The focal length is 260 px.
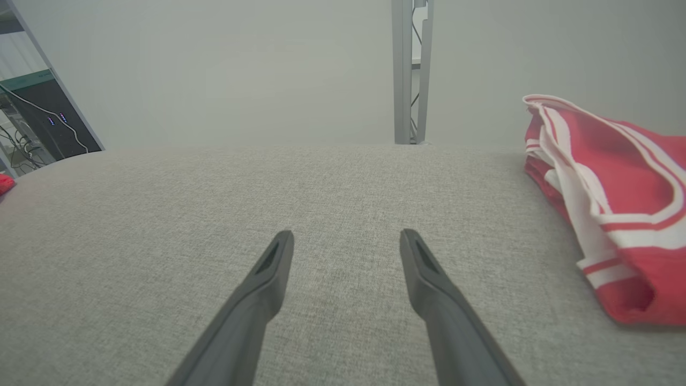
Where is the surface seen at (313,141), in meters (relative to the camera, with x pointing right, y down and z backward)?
(-0.073, -0.127, -0.674)

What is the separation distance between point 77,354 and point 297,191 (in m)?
0.16

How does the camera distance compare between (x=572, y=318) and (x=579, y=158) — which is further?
(x=579, y=158)

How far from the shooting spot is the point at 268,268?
8.6 centimetres

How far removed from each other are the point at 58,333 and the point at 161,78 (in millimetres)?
734

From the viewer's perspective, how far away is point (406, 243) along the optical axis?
0.327ft

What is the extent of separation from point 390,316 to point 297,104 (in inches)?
23.06

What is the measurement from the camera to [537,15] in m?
0.43

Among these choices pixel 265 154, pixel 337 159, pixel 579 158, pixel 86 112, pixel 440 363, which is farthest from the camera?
pixel 86 112

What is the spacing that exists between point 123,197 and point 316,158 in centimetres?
20.0

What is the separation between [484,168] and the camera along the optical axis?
0.771ft

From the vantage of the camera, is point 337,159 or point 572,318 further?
point 337,159

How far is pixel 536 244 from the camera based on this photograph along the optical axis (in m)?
0.15

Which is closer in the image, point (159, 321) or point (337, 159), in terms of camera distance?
point (159, 321)

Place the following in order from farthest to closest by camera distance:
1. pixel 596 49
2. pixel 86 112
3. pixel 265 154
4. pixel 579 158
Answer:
pixel 86 112
pixel 596 49
pixel 265 154
pixel 579 158

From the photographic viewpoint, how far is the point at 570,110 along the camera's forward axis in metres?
0.20

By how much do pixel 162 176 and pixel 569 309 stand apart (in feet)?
1.20

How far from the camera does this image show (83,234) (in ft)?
0.71

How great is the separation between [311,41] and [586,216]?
55.5 cm

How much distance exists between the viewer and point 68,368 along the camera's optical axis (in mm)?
122

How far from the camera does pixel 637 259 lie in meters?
0.10

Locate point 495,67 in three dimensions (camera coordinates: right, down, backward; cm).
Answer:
(28.7, -23.5, -49.5)

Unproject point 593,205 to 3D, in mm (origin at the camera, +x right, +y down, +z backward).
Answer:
(118, 6, -123)
